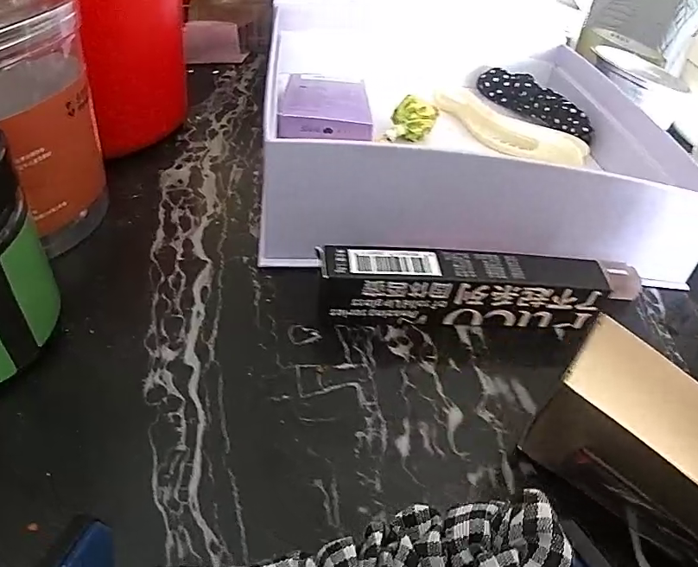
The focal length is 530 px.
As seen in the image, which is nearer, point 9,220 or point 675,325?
point 9,220

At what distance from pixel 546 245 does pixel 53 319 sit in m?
0.207

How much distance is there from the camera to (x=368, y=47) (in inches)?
14.55

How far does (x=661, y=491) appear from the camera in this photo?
0.424 ft

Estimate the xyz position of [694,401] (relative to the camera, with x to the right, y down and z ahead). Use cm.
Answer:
(11.2, 3.3, 14.1)

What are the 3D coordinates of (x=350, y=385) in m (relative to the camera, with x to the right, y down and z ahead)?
(0.001, 0.036, 0.182)

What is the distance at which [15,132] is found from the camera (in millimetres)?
173

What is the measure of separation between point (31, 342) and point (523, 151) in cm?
28.3

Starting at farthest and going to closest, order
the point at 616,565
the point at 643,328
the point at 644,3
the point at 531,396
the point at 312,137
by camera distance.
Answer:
1. the point at 644,3
2. the point at 312,137
3. the point at 643,328
4. the point at 531,396
5. the point at 616,565

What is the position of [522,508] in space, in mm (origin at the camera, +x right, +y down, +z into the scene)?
(35, 43, 94)

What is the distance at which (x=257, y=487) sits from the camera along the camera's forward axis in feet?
0.493

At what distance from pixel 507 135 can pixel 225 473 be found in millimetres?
258

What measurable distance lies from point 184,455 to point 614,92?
33.5 centimetres

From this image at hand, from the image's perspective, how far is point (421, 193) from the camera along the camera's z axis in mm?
203

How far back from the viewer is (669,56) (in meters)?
0.578

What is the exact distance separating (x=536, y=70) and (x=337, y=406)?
340 mm

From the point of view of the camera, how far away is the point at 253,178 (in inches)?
10.76

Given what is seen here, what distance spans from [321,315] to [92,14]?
0.617 feet

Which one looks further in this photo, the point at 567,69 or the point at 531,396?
the point at 567,69

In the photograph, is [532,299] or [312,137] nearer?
[532,299]

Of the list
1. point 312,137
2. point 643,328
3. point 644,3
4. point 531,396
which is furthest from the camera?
point 644,3

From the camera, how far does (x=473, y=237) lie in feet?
0.720

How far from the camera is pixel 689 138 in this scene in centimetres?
41.0
